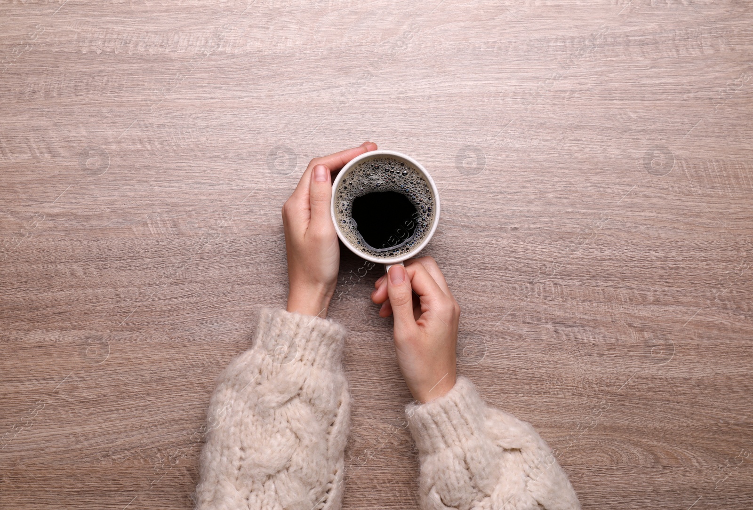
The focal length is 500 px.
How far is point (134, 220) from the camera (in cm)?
46.0
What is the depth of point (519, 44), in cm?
46.4
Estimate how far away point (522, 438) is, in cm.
40.8
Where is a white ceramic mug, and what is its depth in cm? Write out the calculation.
Location: (434, 195)
Endpoints: (380, 150), (388, 269)
Size in the image = sqrt((388 - 380)^2 + (269 - 150)^2) = 119 px
True size ≈ 9.3 cm
Depth = focal length * true size / size in the image = 500 * 9.3 / 119 = 39.1 cm
